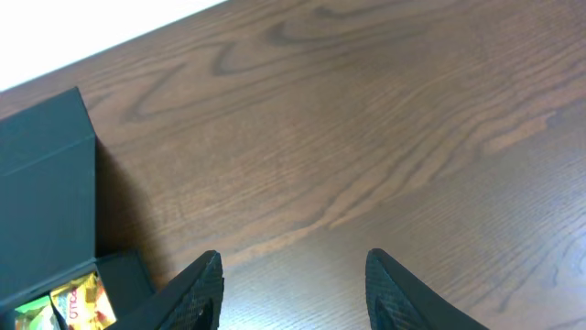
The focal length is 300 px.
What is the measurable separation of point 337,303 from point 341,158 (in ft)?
0.604

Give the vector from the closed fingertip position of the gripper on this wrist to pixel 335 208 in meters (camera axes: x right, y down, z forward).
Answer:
(0.059, 0.023, 0.291)

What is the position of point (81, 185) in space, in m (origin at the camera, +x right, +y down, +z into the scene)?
(-0.250, 0.026, 0.353)

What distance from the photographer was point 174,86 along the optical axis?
411mm

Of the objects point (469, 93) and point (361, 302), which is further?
point (469, 93)

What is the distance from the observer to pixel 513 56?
1.353 feet

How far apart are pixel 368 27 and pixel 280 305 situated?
0.393 m

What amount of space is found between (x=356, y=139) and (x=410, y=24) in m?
0.188

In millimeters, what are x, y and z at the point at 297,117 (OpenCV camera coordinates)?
(9, -62, 403)

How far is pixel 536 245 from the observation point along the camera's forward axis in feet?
1.236

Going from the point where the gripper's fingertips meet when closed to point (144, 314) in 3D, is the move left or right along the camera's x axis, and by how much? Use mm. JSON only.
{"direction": "left", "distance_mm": 28}

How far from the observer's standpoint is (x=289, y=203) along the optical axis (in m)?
0.387

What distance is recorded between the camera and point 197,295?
0.235ft

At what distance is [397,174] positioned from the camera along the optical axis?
1.283ft

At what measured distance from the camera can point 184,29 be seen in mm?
423

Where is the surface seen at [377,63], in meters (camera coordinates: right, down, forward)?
(0.122, -0.139, 0.413)

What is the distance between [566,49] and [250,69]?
1.454ft

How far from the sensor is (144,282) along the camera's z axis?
35.3cm

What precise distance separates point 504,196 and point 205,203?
1.286 ft

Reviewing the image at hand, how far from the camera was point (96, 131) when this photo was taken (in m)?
0.403

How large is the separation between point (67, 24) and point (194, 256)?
350 mm

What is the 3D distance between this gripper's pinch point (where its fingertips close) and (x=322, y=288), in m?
0.306

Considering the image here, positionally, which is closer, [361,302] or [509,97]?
[361,302]

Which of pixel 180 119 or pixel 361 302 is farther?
pixel 180 119

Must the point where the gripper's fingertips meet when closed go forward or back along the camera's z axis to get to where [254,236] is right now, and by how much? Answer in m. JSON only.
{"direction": "forward", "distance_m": 0.287}
